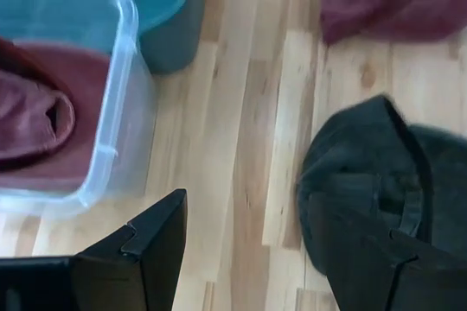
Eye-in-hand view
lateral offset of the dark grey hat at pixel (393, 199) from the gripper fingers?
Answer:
Probably 17.4 centimeters right.
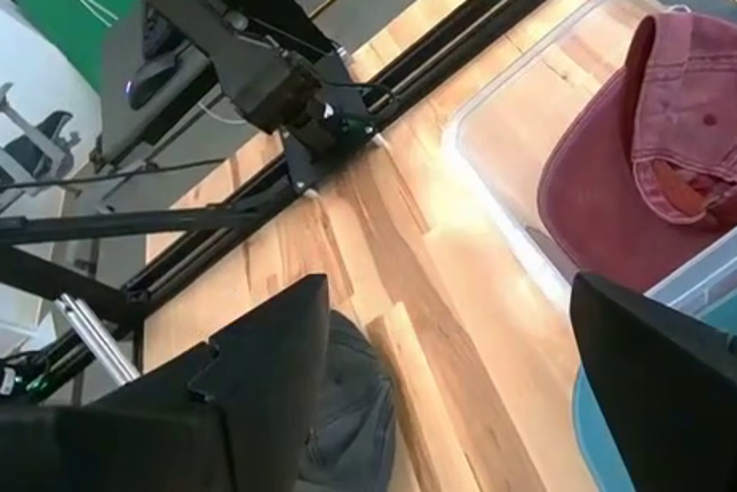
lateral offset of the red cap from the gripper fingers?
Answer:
Probably 19.2 centimeters right.
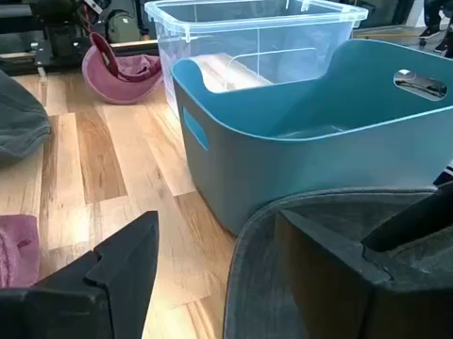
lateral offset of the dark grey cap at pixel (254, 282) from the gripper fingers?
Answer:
Probably 3.4 centimeters right.
